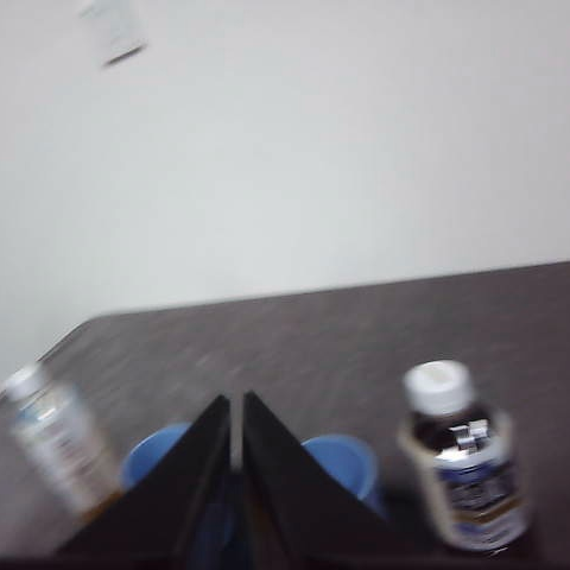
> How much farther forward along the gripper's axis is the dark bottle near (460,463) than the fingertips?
Ignoring sideways offset, the dark bottle near (460,463) is ahead of the fingertips along the tool axis by 13.7 cm.
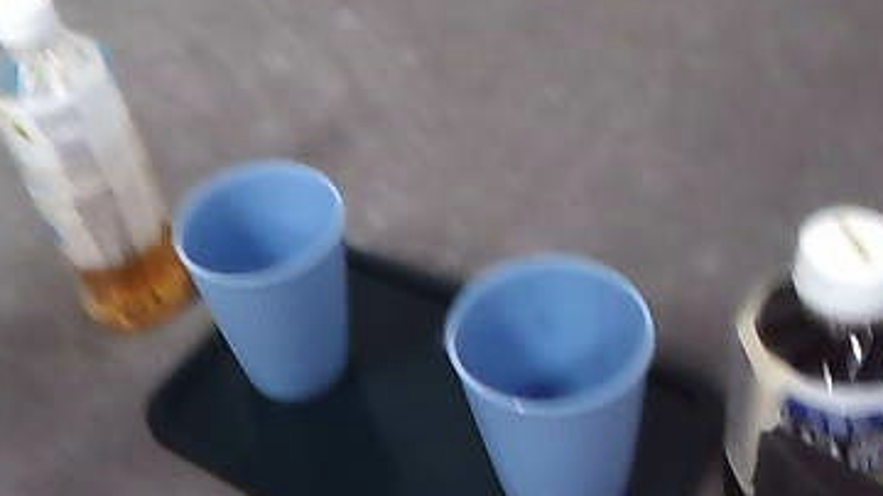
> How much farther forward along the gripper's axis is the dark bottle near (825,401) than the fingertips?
Ignoring sideways offset, the dark bottle near (825,401) is ahead of the fingertips along the tool axis by 19.2 cm.
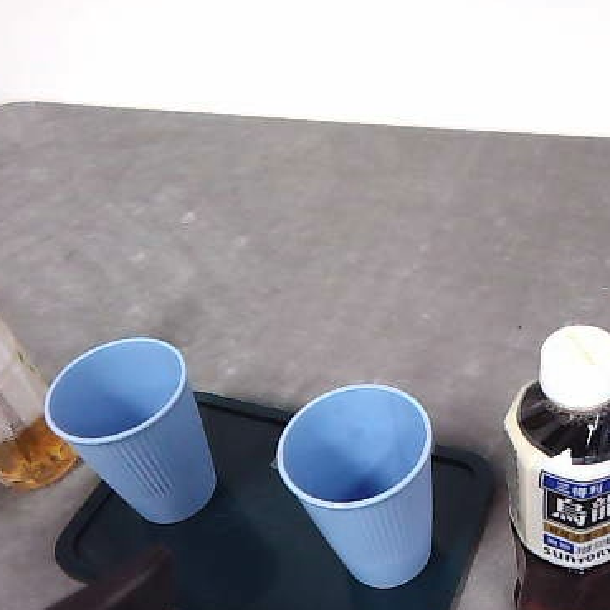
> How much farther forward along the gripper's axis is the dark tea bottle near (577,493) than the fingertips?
Ignoring sideways offset, the dark tea bottle near (577,493) is ahead of the fingertips along the tool axis by 15.9 cm.
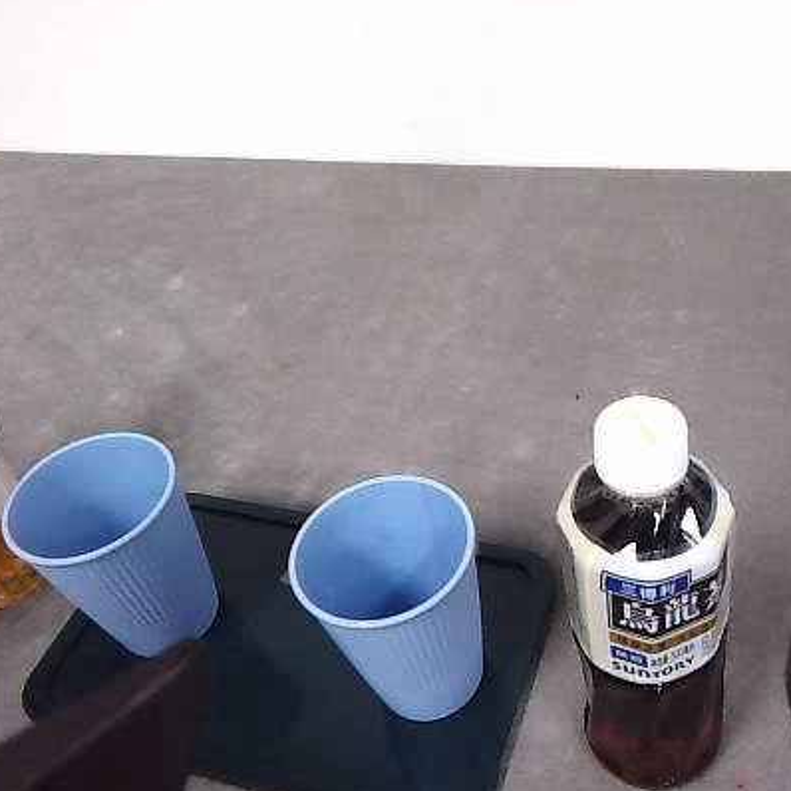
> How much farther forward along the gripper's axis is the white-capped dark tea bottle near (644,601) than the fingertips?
Ignoring sideways offset, the white-capped dark tea bottle near (644,601) is ahead of the fingertips along the tool axis by 16.1 cm.
